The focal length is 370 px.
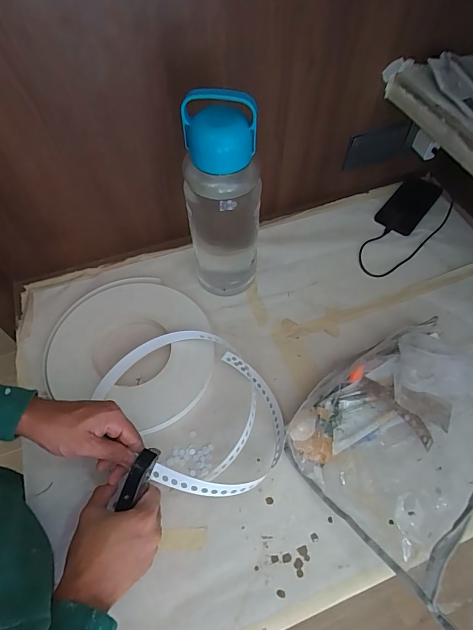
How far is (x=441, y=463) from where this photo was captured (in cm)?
49.5

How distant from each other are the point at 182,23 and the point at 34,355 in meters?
0.501

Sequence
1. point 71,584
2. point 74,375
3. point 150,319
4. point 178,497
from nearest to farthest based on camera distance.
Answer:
point 71,584, point 178,497, point 74,375, point 150,319

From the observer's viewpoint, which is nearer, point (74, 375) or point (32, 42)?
point (32, 42)

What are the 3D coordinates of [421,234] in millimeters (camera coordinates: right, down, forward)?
(353, -154, 709)

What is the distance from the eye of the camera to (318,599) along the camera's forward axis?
43.4 centimetres

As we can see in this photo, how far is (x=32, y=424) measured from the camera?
1.300ft

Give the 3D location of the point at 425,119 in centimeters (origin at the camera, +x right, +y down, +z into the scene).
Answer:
(28.3, -29.3, 55.7)

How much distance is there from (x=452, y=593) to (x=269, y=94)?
655mm

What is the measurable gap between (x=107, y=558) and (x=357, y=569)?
0.957ft

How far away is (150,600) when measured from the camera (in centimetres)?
43.9

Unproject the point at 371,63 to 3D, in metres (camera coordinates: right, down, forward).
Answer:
(0.208, -0.387, 0.572)

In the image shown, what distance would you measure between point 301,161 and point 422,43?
0.234m

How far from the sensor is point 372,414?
0.515 meters

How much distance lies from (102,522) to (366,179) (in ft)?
2.387

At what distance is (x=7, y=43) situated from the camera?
1.285ft

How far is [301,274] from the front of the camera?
26.54 inches

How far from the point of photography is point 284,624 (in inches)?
16.68

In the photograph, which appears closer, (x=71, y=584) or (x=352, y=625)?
(x=71, y=584)

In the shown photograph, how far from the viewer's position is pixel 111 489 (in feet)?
1.445

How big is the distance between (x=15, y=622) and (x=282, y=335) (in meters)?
0.456

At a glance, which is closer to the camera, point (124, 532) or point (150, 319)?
point (124, 532)

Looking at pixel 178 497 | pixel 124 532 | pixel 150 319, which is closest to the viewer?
pixel 124 532
